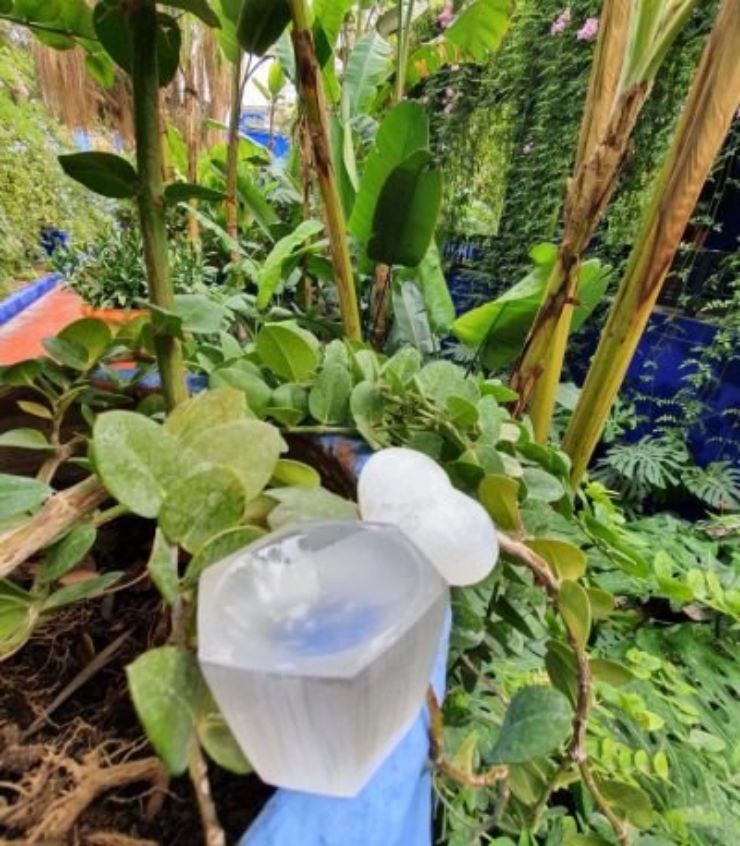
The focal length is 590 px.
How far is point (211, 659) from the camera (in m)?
0.175
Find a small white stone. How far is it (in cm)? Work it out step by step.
Pixel: (430, 513)
Edges: (370, 460), (491, 569)
Size in the image = √((491 - 370)² + (569 - 460)²) = 163 px
Actual size ≈ 6.2 cm
Depth = focal length × actual size / size in the image = 590 × 6.2 / 163 = 22.4 cm
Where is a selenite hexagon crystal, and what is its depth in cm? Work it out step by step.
Pixel: (320, 648)
Edges: (289, 787), (350, 522)
Size in the image = √((350 - 289)² + (787 - 522)²) = 272 px
Actual size ≈ 8.4 cm
Depth = focal length × actual size / size in the image = 590 × 8.4 / 272 = 18.2 cm
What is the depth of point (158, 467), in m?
0.215
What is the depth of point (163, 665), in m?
0.181
